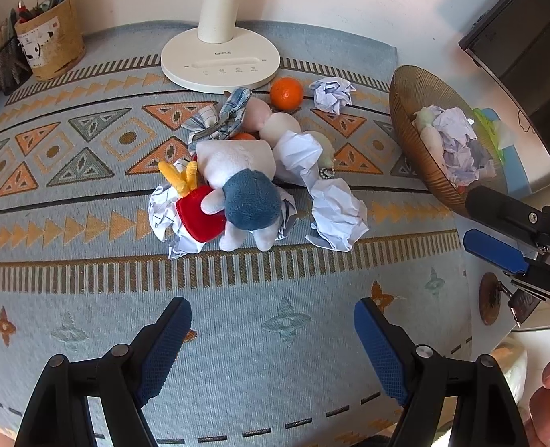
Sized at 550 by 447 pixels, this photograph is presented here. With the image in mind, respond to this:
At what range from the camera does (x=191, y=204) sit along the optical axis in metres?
0.147

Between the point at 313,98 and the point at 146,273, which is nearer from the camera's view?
the point at 146,273

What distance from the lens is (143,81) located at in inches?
9.31

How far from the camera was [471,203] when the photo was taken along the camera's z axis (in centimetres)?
9.6

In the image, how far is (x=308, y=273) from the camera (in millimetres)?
220

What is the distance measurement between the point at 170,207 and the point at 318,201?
11.5 cm

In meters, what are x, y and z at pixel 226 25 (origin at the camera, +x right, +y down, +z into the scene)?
(-0.062, -0.262, 0.242)

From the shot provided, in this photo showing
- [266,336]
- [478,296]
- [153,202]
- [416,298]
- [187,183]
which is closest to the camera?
[187,183]

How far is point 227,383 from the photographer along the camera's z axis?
0.172 meters

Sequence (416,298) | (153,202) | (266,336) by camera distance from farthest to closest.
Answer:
(416,298) → (266,336) → (153,202)

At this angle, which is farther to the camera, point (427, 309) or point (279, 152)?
point (427, 309)

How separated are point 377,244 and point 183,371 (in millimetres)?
228

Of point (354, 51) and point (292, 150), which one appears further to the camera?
point (354, 51)

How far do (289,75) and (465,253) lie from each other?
370mm

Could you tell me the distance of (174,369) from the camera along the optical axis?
0.165 meters

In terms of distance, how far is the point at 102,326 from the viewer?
0.517 ft

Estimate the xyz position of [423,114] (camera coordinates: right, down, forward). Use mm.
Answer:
(198, -147, 262)

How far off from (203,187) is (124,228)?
0.095 meters

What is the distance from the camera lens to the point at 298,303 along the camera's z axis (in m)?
0.210

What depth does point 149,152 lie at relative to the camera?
0.702ft

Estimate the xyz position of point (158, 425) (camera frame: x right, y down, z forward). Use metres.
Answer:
(-0.101, 0.174, 0.142)

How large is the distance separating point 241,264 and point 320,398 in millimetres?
149

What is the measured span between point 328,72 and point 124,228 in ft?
1.138
